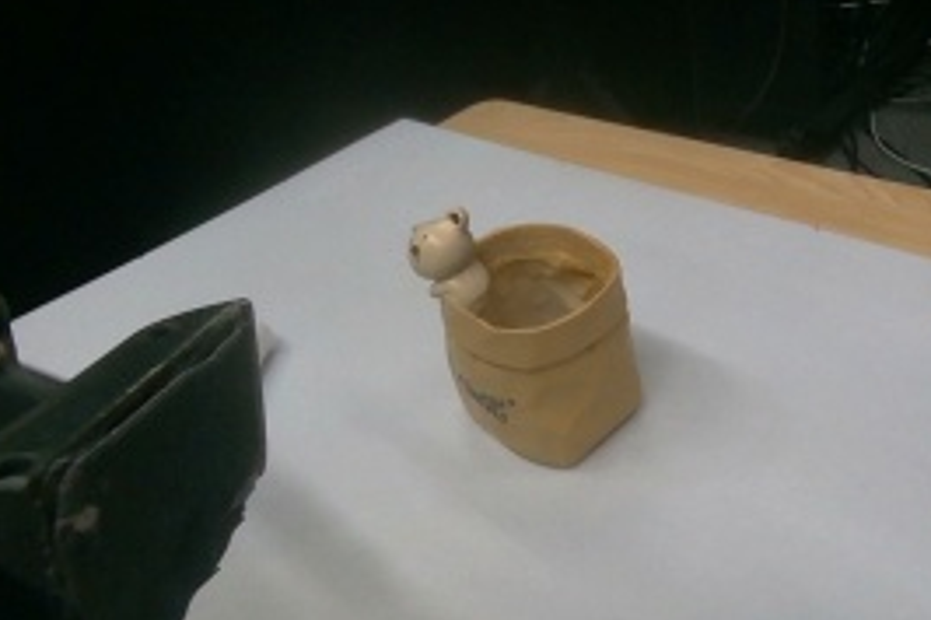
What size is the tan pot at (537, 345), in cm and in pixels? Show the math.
True size ≈ 10.3 cm
Edges: (502, 228), (586, 455)
Size in pixels = √((586 − 502)² + (455 − 228)²) = 242 px
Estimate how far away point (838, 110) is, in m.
1.705
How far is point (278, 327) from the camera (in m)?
0.448
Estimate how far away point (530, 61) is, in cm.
157.6
